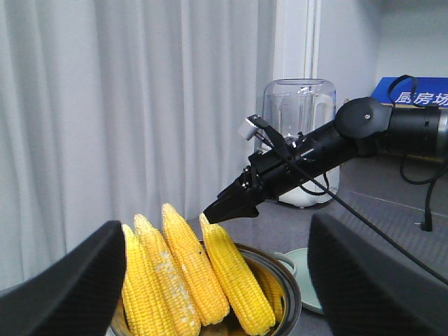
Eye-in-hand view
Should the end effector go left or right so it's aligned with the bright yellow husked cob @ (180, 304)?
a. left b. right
a
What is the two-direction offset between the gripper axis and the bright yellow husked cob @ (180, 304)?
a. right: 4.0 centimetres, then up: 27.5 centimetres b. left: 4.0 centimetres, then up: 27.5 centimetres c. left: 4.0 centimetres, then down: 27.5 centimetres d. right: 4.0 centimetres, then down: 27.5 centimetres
c
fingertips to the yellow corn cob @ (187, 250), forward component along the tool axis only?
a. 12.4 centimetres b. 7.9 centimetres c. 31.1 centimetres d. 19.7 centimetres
c
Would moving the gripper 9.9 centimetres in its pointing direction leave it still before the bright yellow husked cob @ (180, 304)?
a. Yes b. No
a
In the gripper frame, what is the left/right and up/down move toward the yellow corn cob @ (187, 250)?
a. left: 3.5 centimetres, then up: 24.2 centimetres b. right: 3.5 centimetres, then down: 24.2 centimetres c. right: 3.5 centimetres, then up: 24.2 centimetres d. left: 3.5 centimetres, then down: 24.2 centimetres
d
